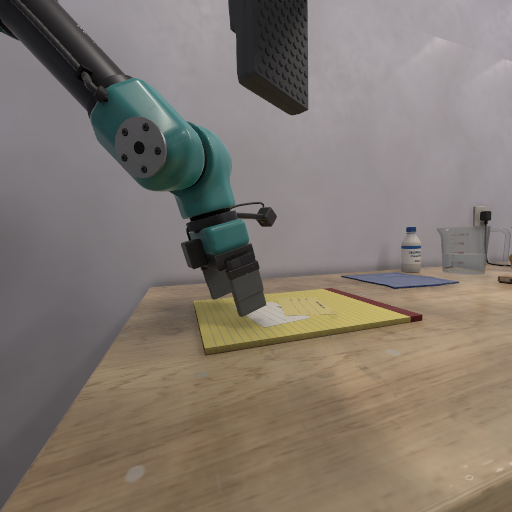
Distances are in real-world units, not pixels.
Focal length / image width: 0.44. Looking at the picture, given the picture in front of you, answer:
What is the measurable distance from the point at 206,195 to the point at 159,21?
0.65 meters

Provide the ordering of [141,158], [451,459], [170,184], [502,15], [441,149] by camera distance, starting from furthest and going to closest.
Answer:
1. [502,15]
2. [441,149]
3. [170,184]
4. [141,158]
5. [451,459]

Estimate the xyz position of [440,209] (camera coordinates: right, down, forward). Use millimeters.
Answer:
(730, -184, 947)

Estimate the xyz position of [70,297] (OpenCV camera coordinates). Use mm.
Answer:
(-453, 101, 585)

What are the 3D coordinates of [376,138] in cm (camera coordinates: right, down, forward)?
(42.1, -41.0, 83.6)

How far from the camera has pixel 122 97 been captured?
0.21m

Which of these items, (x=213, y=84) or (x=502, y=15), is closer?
(x=213, y=84)

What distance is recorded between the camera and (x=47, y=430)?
22.99 inches

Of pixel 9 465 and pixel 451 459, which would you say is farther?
pixel 9 465

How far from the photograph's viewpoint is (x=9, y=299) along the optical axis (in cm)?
54.9

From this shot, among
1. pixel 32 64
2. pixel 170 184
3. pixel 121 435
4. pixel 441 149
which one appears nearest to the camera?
pixel 121 435

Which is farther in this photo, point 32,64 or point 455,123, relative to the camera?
point 455,123

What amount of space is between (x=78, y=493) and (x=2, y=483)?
31.66 inches

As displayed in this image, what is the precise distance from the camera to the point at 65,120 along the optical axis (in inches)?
22.19

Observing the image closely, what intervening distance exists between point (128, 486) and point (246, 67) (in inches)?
7.49

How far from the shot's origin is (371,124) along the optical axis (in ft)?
2.71

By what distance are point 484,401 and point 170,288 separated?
1.913ft

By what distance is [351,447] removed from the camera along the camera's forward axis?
0.13 metres

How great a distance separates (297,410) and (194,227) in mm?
225

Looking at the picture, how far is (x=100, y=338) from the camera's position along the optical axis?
60.9 centimetres

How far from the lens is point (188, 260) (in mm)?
313

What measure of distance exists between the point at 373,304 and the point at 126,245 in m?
0.58

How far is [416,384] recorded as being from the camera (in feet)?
0.62
